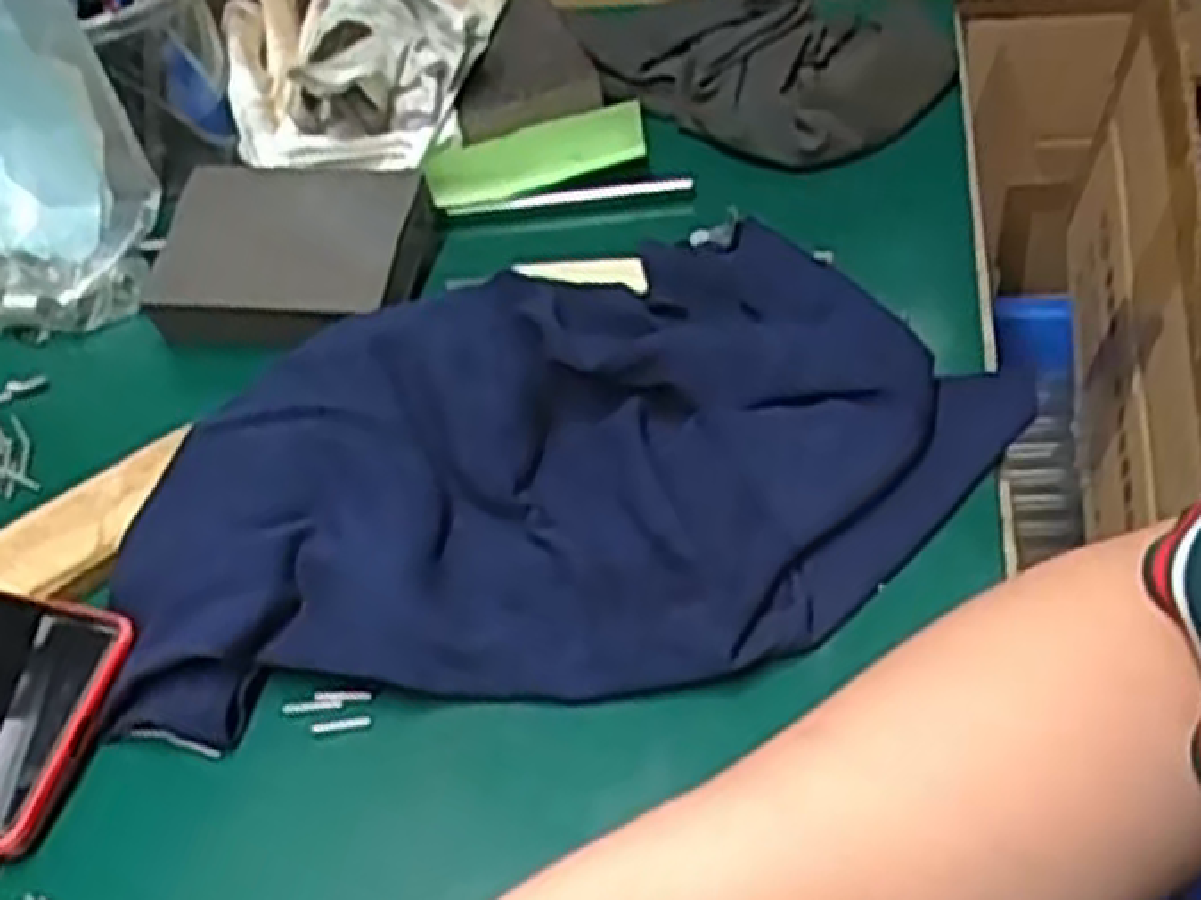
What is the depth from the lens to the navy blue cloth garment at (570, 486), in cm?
46.9
